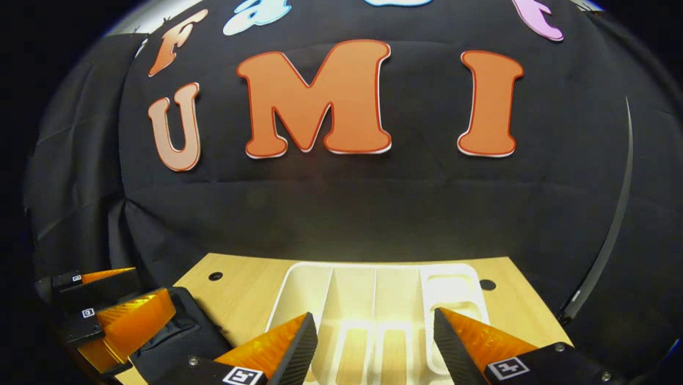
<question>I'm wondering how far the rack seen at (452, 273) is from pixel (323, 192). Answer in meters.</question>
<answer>Looks like 0.35 m.</answer>
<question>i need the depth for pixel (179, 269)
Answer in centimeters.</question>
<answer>It's 78 cm away.</answer>
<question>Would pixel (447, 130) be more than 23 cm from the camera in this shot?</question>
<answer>yes</answer>
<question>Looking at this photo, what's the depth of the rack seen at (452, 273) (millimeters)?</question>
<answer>About 318 mm.</answer>
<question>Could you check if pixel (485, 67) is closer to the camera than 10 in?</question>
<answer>no</answer>
